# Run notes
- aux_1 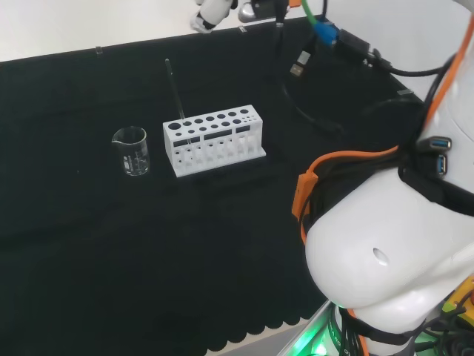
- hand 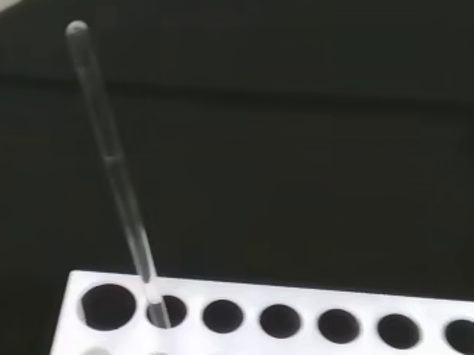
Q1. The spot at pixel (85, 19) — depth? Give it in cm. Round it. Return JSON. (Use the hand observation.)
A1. {"answer_cm": 71}

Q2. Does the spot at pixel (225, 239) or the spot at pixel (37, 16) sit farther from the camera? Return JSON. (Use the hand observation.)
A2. {"answer": "spot at pixel (37, 16)"}

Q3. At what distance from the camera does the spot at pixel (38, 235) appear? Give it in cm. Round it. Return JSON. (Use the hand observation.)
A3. {"answer_cm": 55}

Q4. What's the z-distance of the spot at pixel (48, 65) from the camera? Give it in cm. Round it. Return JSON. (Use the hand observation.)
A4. {"answer_cm": 67}

